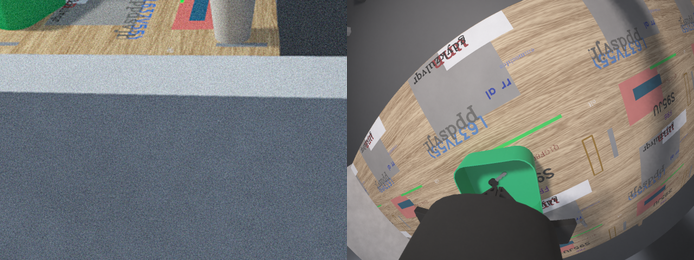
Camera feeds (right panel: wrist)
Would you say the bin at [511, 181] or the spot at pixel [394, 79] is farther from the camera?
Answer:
The spot at pixel [394, 79].
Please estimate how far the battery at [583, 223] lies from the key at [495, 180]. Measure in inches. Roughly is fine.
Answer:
~11 inches.
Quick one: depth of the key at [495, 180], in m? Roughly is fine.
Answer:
~0.29 metres.
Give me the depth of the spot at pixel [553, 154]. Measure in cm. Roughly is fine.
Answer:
~28 centimetres.
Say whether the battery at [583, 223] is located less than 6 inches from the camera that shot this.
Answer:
Nope.
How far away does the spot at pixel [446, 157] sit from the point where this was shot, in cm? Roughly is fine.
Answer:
~29 centimetres.
